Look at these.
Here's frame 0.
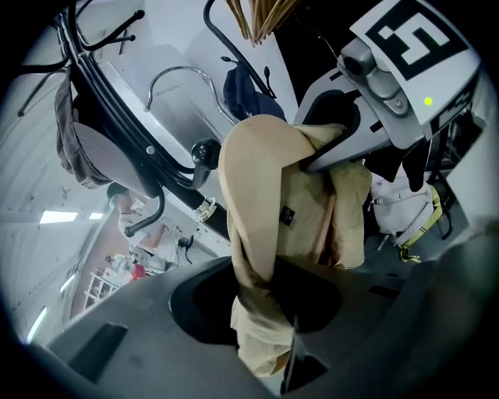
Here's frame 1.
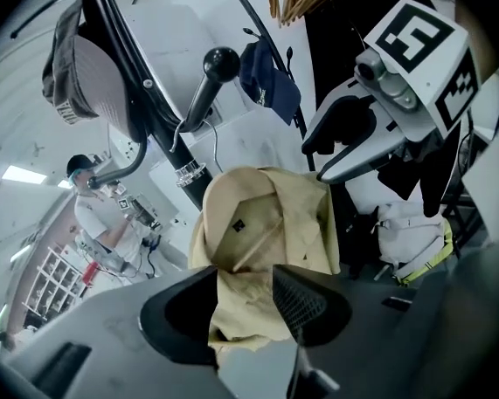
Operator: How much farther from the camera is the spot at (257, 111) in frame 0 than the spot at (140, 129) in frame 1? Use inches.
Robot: 7
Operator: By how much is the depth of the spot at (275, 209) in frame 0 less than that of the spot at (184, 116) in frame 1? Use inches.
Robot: 11
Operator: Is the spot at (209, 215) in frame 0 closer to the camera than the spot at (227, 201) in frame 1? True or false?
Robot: False.
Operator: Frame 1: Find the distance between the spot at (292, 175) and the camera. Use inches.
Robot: 8
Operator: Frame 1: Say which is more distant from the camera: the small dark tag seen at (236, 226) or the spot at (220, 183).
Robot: small dark tag seen at (236, 226)
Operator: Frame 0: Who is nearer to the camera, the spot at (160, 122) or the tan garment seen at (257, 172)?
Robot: tan garment seen at (257, 172)
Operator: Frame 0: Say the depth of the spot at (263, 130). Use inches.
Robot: 4
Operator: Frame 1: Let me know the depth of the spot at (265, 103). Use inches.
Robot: 13
